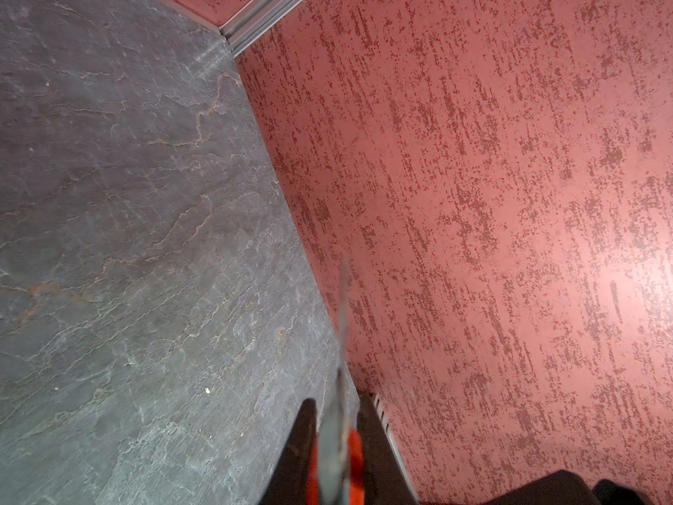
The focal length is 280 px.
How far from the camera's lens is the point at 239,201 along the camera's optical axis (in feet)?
1.327

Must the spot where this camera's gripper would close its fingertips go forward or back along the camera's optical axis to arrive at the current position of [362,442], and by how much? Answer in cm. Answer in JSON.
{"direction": "back", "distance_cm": 1.9}

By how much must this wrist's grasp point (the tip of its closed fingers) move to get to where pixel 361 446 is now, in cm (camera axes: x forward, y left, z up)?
(-1.8, -0.7, 0.2)

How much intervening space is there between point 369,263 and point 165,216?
35.9cm

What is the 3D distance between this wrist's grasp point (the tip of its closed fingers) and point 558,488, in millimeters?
94

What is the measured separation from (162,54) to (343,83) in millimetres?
269

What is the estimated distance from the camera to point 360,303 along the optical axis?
58.5 cm

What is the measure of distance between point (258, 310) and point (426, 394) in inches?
15.89

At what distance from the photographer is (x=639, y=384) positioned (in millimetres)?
446

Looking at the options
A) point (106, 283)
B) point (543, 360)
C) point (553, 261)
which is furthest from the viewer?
point (543, 360)

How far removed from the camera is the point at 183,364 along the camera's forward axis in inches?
10.88

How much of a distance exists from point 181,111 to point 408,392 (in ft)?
2.002

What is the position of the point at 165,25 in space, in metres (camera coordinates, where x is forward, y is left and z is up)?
(0.369, 0.224, 0.278)

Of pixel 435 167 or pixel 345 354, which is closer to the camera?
pixel 435 167

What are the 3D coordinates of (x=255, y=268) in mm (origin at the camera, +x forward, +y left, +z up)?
(398, 114, -21)

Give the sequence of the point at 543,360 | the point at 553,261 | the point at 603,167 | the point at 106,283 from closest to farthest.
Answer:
the point at 106,283, the point at 603,167, the point at 553,261, the point at 543,360

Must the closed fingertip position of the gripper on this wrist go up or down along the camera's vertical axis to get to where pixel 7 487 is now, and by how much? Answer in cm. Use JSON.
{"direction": "down", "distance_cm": 7.9}

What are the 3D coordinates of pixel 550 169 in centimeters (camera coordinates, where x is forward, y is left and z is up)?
(41.6, -31.4, 11.4)

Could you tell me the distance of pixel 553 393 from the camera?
49.4 cm

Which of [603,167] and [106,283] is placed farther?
[603,167]

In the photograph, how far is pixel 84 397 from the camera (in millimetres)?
208

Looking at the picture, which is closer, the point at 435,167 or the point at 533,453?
the point at 435,167

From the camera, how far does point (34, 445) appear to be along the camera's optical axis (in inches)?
7.11

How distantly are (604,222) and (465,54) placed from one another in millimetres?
305

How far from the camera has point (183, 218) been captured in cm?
31.9

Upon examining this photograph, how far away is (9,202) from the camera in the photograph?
0.652 ft

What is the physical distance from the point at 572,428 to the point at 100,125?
2.580ft
